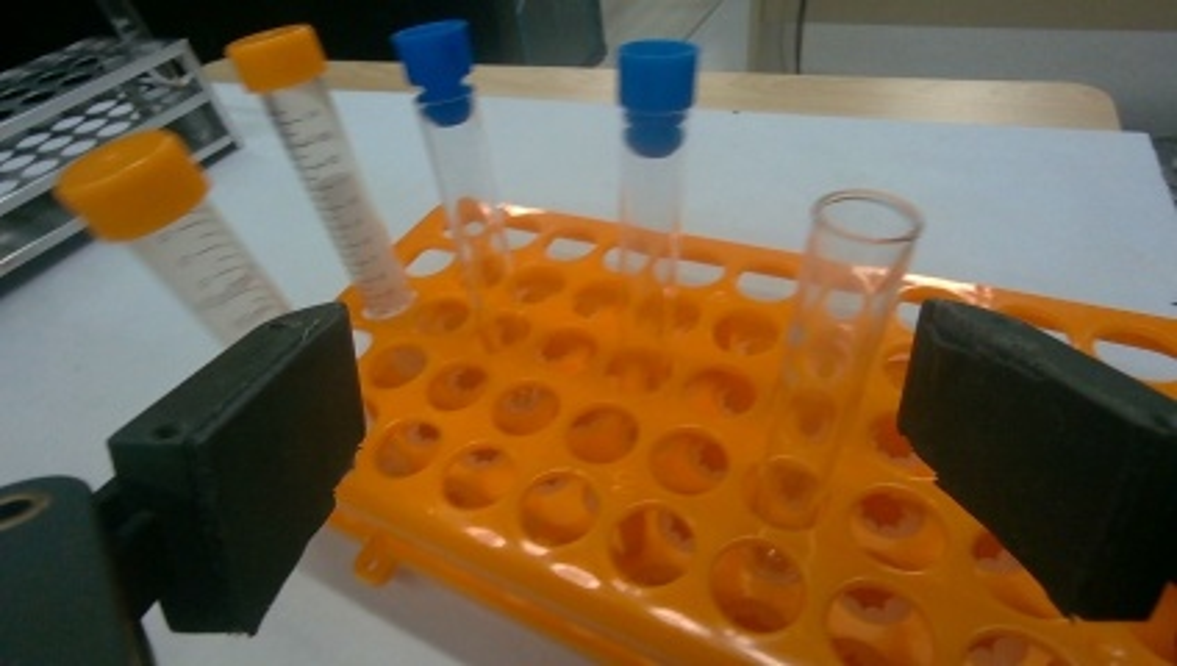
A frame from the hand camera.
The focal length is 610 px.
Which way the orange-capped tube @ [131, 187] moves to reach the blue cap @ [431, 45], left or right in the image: right.
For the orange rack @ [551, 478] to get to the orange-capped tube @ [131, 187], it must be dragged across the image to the left.
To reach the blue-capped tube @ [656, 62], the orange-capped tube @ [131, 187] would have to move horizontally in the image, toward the right.
